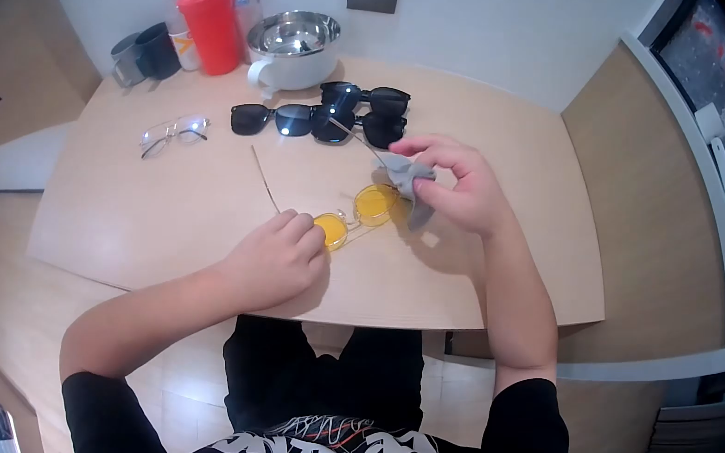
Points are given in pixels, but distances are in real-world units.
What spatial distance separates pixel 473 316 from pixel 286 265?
257 mm

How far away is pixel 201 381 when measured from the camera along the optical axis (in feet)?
3.114

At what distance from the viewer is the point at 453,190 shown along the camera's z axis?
0.264m

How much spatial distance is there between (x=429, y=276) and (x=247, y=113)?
373 mm

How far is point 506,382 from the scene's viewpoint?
0.296m

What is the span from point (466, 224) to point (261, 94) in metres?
0.377

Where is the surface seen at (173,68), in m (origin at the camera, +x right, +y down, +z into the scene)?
(-0.388, -0.340, 0.434)

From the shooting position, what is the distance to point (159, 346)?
224 mm

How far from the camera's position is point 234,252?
26.3 centimetres

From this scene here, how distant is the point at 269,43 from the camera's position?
0.402 m

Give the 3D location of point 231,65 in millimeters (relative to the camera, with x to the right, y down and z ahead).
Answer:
(-246, -315, 445)

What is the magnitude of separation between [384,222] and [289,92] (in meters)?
0.280

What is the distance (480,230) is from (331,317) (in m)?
0.209

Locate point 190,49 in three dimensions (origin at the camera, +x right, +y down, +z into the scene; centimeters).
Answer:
(-31.3, -33.8, 38.6)

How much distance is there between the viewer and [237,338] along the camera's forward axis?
553mm

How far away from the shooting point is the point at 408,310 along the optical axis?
0.357 meters

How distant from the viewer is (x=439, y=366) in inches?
42.20
